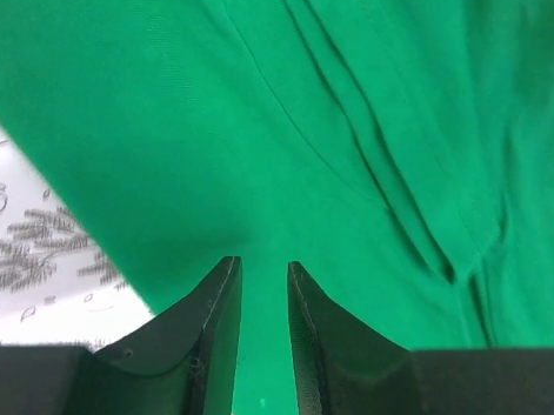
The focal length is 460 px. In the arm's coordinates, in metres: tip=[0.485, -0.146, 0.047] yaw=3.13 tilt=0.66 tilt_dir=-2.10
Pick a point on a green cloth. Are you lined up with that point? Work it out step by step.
Green cloth: at (395, 109)
Going straight down, the gripper lands at: (236, 241)
Error right in the image ~ 0.059 m
Error up in the image ~ 0.048 m
Image right, in the arm's axes = (cos(yaw), sin(yaw)) = (cos(3.13), sin(3.13)) = (-1.000, 0.012)
Image up, in the arm's axes = (-sin(yaw), cos(yaw)) = (-0.012, -1.000)
Move = error right * image right + error up * image up = 0.059 * (-1.000, 0.012) + 0.048 * (-0.012, -1.000) = (-0.060, -0.047) m
New position = tip + move = (0.485, -0.146) + (-0.060, -0.047) = (0.425, -0.193) m
Distance to move = sqrt((-0.060)**2 + (-0.047)**2) = 0.076 m
Lined up (within 0.02 m)? 0.076 >= 0.02, so no
